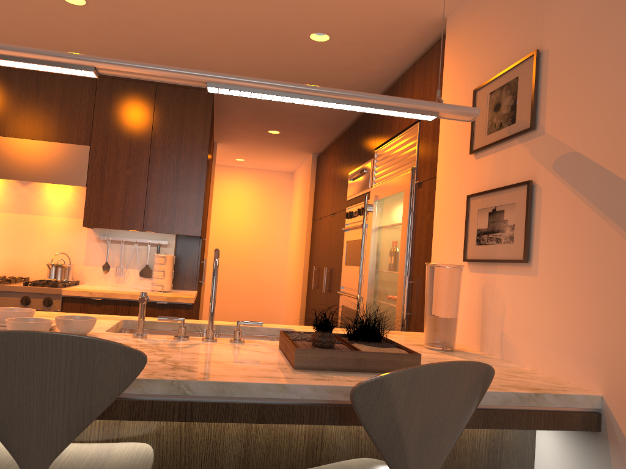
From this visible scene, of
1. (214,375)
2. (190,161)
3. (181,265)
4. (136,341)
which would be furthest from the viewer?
(181,265)

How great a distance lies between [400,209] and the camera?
3.49m

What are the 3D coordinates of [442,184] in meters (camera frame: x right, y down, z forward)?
(0.66, -0.26, 2.76)

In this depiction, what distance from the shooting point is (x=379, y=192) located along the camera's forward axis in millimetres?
3902

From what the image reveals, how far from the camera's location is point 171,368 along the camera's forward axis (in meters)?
1.45

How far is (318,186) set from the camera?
6.49 metres

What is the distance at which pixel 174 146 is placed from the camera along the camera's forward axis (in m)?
4.27

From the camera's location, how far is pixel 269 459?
1.66 m

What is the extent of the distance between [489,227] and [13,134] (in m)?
3.57

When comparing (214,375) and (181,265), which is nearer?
(214,375)

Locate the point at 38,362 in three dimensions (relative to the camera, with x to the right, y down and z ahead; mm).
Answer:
(-559, 260, 1102)

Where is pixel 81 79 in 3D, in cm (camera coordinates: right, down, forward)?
(-178, -119, 416)

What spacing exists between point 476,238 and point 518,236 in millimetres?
328

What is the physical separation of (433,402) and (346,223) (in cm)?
377

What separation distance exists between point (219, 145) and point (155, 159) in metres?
2.47

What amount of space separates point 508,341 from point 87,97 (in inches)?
140

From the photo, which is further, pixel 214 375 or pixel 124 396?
pixel 214 375

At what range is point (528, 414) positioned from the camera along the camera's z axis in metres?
1.49

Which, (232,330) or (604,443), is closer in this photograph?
(604,443)

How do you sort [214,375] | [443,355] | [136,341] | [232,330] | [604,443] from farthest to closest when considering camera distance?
[232,330], [443,355], [136,341], [604,443], [214,375]

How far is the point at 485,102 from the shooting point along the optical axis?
235cm

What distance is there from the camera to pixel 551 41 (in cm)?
193

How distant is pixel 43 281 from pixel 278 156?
146 inches
